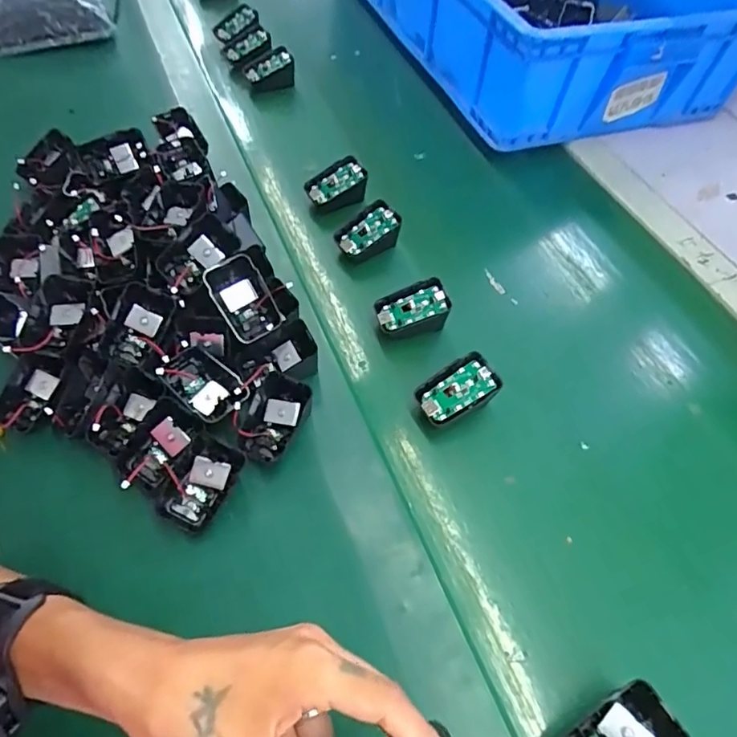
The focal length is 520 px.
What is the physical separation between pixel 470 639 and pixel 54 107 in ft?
2.898

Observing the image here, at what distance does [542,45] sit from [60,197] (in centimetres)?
54.2

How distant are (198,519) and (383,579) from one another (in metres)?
0.147

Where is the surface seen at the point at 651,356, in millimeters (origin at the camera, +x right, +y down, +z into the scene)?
(277, -11, 514)

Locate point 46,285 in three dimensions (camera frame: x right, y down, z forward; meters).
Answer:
(-0.273, -0.070, 0.444)

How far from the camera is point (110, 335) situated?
17.94 inches

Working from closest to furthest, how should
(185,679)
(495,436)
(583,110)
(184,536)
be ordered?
(185,679), (184,536), (495,436), (583,110)

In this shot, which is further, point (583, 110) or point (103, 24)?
point (103, 24)

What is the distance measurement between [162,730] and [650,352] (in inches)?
19.61

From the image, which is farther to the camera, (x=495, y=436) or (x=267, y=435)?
(x=495, y=436)

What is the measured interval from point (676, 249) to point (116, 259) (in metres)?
0.590

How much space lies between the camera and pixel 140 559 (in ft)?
1.272

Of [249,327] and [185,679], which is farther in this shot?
[249,327]

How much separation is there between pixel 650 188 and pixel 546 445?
1.281 feet

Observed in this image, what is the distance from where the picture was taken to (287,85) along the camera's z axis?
0.766 metres

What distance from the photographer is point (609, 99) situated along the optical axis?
668 mm

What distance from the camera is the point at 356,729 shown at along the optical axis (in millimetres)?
269

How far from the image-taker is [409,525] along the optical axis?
15.87 inches

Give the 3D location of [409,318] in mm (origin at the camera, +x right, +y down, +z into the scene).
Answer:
(38, -48, 497)

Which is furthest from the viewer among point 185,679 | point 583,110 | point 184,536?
point 583,110

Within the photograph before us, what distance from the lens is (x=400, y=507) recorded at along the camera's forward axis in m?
0.411

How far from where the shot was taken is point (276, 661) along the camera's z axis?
238 mm

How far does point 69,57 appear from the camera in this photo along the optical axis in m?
0.794
